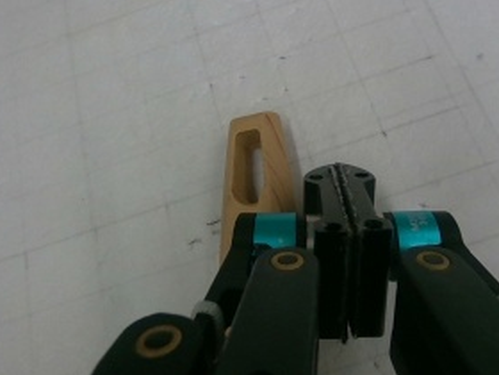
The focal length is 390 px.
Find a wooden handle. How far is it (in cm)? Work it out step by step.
Position in the image: (255, 134)
Edge pixels: (225, 186), (293, 189)
Size in the image = √((293 − 225)² + (189 − 186)²) = 68 px
Actual size ≈ 1.6 cm
Distance from the camera = focal length × actual size / size in the image = 390 × 1.6 / 68 = 9.2 cm
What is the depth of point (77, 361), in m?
0.108
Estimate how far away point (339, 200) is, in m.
0.083
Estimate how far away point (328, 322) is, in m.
0.076
